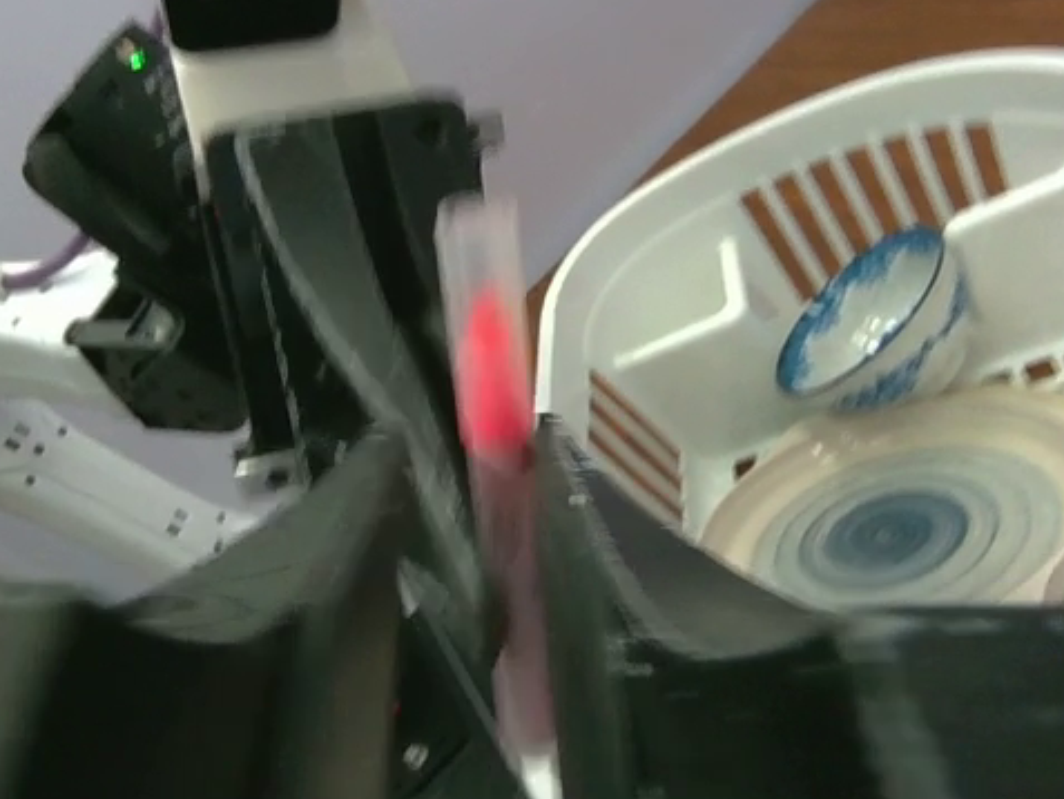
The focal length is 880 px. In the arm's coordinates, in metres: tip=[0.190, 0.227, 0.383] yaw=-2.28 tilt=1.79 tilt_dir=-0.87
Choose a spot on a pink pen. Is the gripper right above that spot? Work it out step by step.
Pink pen: pixel (478, 235)
Going straight down, the gripper lands at: (464, 433)
Offset right in the image ≈ 0.023 m
Offset up in the image ≈ 0.004 m
Image right, in the arm's axes = (cos(yaw), sin(yaw)) = (cos(-2.28), sin(-2.28)) = (-0.651, -0.759)
Image up, in the arm's axes = (-sin(yaw), cos(yaw)) = (0.759, -0.651)
Move = offset right × image right + offset up × image up = 0.023 × (-0.651, -0.759) + 0.004 × (0.759, -0.651) = (-0.012, -0.020) m
Goal = tip + move = (0.190, 0.227) + (-0.012, -0.020) = (0.178, 0.207) m
Length of the move = √((-0.012)² + (-0.020)²) = 0.023 m
Lined up (within 0.02 m)? 0.023 ≥ 0.02, so no
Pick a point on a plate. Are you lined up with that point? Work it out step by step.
Plate: pixel (962, 498)
Going straight down, the gripper lands at: (464, 433)
Offset right in the image ≈ 0.067 m
Offset up in the image ≈ 0.176 m (as if seen from straight overhead; perspective puts the point's pixel below the landing spot)
Image right, in the arm's axes = (cos(yaw), sin(yaw)) = (cos(-2.28), sin(-2.28)) = (-0.651, -0.759)
Image up, in the arm's axes = (-sin(yaw), cos(yaw)) = (0.759, -0.651)
Move = offset right × image right + offset up × image up = 0.067 × (-0.651, -0.759) + 0.176 × (0.759, -0.651) = (0.090, -0.165) m
Goal = tip + move = (0.190, 0.227) + (0.090, -0.165) = (0.280, 0.062) m
Length of the move = √(0.090² + (-0.165)²) = 0.188 m
Lined up (within 0.02 m)? 0.188 ≥ 0.02, so no
